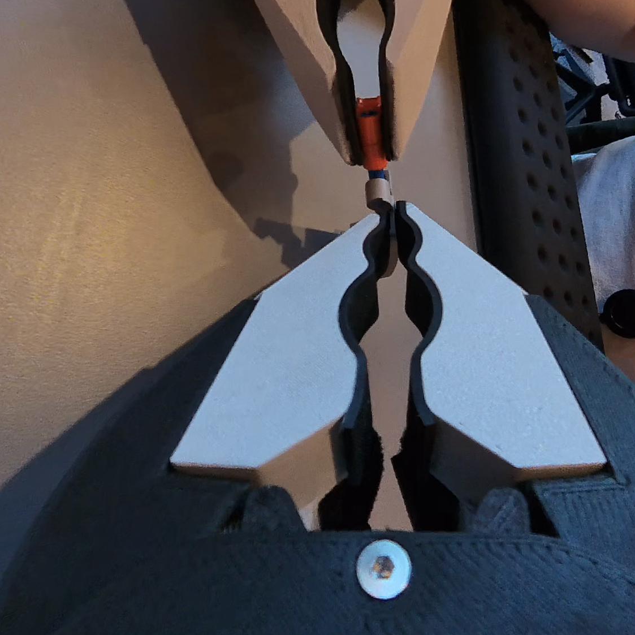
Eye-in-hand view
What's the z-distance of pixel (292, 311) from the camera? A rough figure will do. Roughly 4 inches
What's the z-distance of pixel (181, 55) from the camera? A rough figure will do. Roughly 6 inches
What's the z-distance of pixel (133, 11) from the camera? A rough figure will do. Roughly 6 inches
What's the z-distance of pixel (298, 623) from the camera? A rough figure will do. Roughly 2 inches
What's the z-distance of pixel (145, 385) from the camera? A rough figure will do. Roughly 5 inches
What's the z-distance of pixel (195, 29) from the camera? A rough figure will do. Roughly 6 inches
